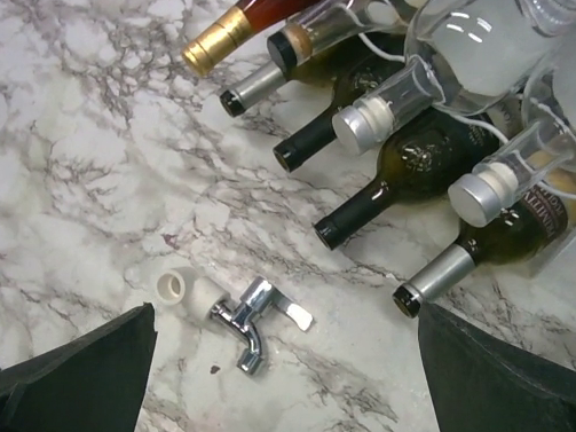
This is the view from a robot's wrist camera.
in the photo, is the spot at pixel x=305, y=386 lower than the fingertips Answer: Yes.
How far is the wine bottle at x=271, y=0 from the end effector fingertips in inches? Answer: The gap is 13.2 in.
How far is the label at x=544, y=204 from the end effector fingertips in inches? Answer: The gap is 11.3 in.
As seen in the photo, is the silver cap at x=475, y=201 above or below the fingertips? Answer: The silver cap at x=475, y=201 appears above the fingertips in the photo.
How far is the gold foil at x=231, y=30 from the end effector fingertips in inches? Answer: The gap is 12.7 in.
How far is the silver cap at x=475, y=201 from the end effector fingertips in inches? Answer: The gap is 6.7 in.
